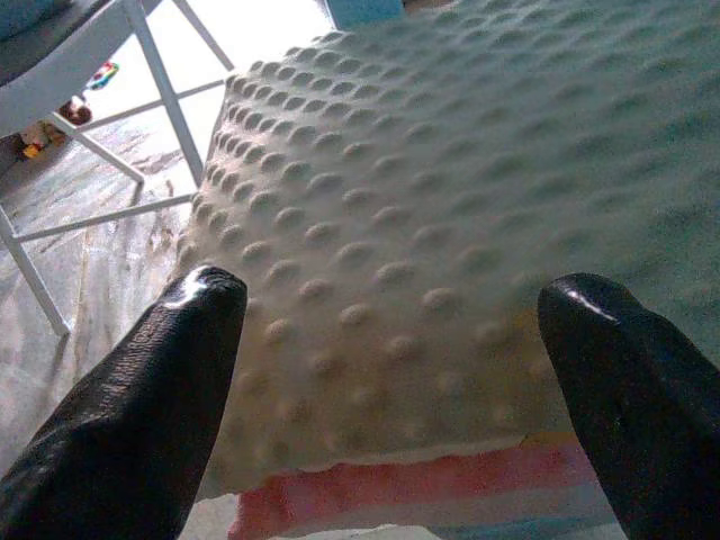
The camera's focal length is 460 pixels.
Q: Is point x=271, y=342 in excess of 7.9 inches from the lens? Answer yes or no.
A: no
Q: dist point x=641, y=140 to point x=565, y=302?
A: 2.6 inches
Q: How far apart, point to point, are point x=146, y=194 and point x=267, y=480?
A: 39.1 inches
